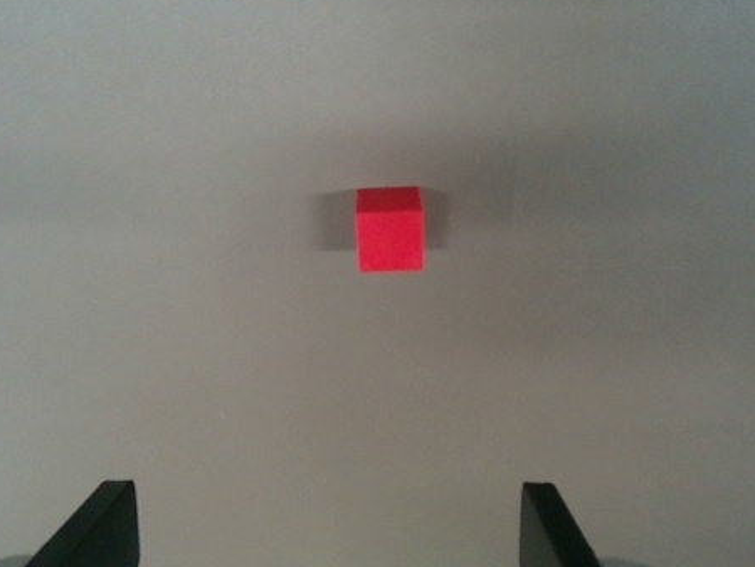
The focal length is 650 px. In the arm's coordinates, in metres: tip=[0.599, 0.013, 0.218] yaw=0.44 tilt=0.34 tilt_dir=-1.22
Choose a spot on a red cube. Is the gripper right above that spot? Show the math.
Red cube: pixel (390, 224)
Where the gripper would land: (361, 242)
Gap right in the image ~ 0.015 m
Gap up in the image ~ 0.009 m
Image right, in the arm's axes = (cos(yaw), sin(yaw)) = (cos(0.44), sin(0.44)) = (0.905, 0.426)
Image up, in the arm's axes = (-sin(yaw), cos(yaw)) = (-0.426, 0.905)
Move = gap right * image right + gap up * image up = 0.015 * (0.905, 0.426) + 0.009 * (-0.426, 0.905) = (0.010, 0.015) m
Goal = tip + move = (0.599, 0.013) + (0.010, 0.015) = (0.609, 0.028) m
Distance to move = sqrt(0.010**2 + 0.015**2) = 0.018 m
Lined up (within 0.02 m)? 0.018 < 0.02, so yes
